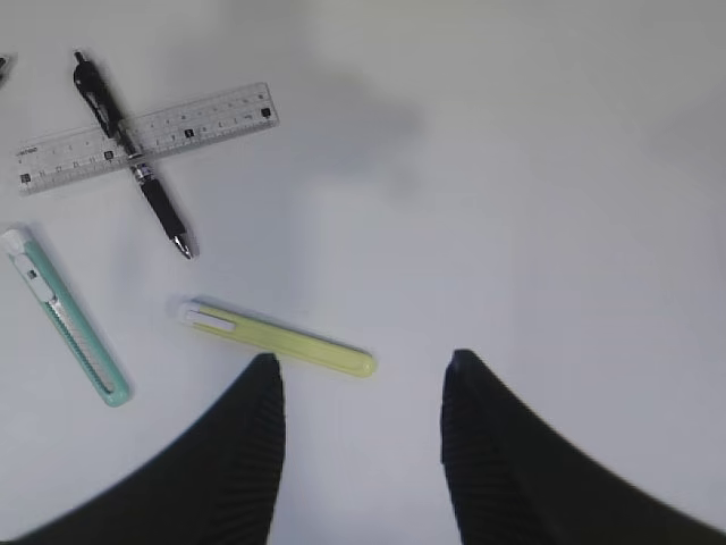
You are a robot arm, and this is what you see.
Tell me the distance from the camera to the black retractable pen seen at [92, 87]. Reply in plain English. Answer: From the lens, the black retractable pen seen at [92, 87] is about 35 centimetres away.
For the next grasp on the black retractable pen seen at [92, 87], shift left or shift right? Reply in plain English. Answer: Relative to my fingers, the black retractable pen seen at [92, 87] is on my left.
What's the lateral misalignment of the ruler relative to the jaws? Reply in plain English. Answer: In the left-right direction, the ruler is displaced from the claw by 18 centimetres to the left.
